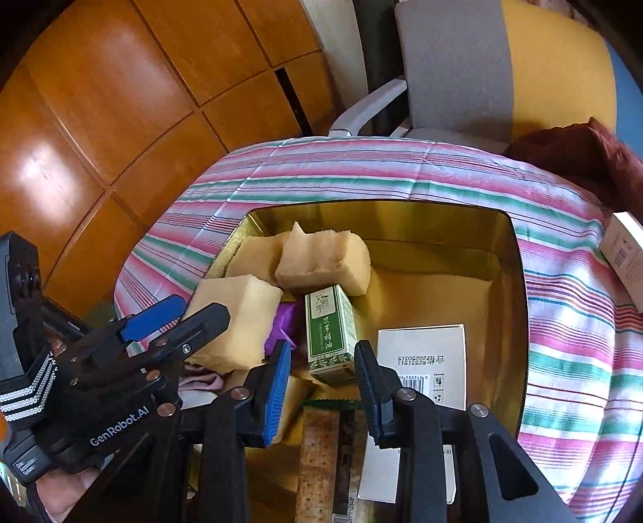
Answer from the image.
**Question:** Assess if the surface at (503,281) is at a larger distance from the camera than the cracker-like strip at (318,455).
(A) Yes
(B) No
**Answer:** A

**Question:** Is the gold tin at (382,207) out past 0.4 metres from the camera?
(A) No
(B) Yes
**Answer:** A

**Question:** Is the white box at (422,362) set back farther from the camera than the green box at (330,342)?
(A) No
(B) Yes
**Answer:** A

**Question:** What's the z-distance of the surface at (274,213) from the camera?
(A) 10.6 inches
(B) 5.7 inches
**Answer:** A

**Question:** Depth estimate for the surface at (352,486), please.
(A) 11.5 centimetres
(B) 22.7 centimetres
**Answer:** A

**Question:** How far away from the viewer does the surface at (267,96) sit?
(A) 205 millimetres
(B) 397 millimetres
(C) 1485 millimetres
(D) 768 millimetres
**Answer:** D

